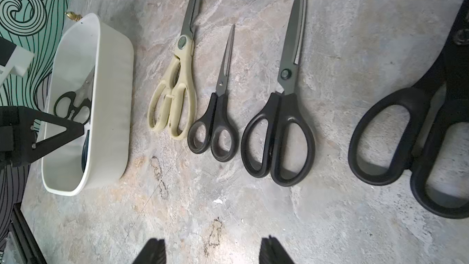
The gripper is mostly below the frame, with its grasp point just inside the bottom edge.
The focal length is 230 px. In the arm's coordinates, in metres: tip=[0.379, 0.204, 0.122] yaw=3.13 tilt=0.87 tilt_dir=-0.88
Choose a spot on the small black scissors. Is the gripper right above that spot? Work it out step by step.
Small black scissors: at (461, 108)
Where the gripper would land: (299, 205)
Gap right in the picture ≈ 0.098 m
Gap up in the picture ≈ 0.062 m
Picture right, in the arm's axes = (cos(yaw), sin(yaw)) = (cos(3.13), sin(3.13)) = (-1.000, 0.012)
Picture up, in the arm's axes = (-sin(yaw), cos(yaw)) = (-0.012, -1.000)
Move = gap right × picture right + gap up × picture up = 0.098 × (-1.000, 0.012) + 0.062 × (-0.012, -1.000) = (-0.099, -0.061) m
Goal = tip + move = (0.379, 0.204) + (-0.099, -0.061) = (0.280, 0.143) m
Distance to move = √((-0.099)² + (-0.061)²) = 0.116 m
Lined up (within 0.02 m)? 0.116 ≥ 0.02, so no
